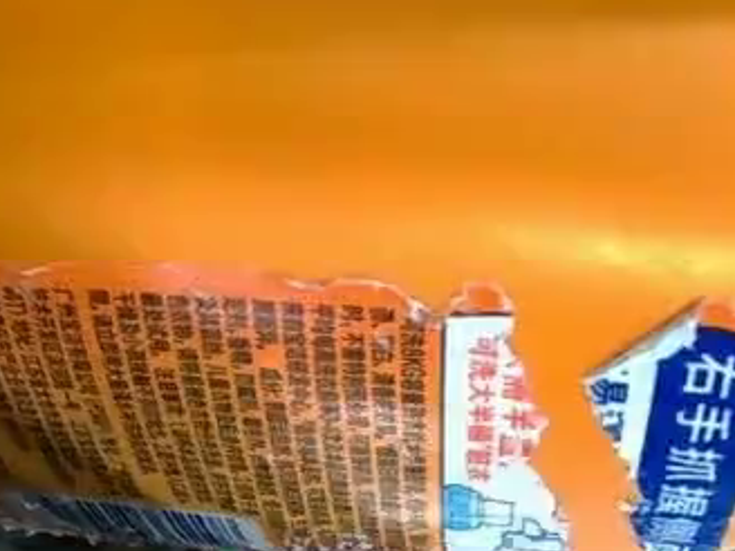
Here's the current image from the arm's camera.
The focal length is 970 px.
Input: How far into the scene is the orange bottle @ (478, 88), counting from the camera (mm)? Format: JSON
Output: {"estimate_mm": 86}
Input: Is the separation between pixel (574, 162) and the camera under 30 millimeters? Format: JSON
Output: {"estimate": false}
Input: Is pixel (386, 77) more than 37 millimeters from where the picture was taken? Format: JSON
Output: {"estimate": true}
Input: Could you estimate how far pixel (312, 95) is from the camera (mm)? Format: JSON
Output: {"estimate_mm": 88}
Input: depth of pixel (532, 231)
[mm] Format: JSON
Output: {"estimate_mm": 84}
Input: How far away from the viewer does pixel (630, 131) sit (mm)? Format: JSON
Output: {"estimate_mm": 83}
